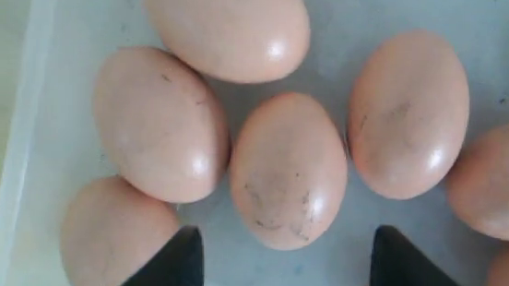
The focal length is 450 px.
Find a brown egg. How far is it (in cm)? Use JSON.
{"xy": [289, 165], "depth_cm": 14.8}
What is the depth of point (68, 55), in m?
0.186
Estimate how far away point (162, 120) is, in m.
0.145
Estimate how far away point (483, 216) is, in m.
0.158
